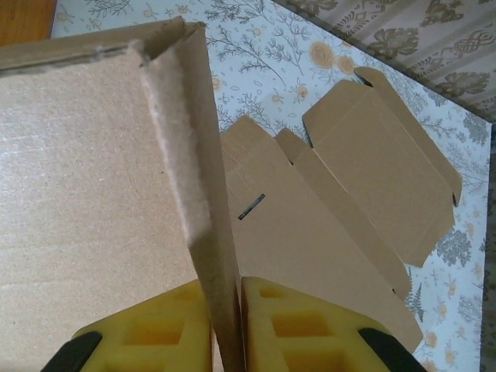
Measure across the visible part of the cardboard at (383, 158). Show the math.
Actual size ~ 26.0 cm
Edge pixels: (331, 89), (442, 235)
Size in pixels = sqrt((442 - 331)**2 + (235 - 89)**2) = 183 px
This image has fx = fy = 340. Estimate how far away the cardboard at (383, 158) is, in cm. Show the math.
Depth = focal length * actual size / size in pixels = 340 * 26.0 / 183 = 48.3 cm
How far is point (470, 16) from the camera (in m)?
0.401
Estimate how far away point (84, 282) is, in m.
0.127
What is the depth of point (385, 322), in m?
0.403
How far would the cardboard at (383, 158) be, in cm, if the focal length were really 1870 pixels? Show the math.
Depth = focal length * actual size / size in pixels = 1870 * 26.0 / 183 = 265.7 cm
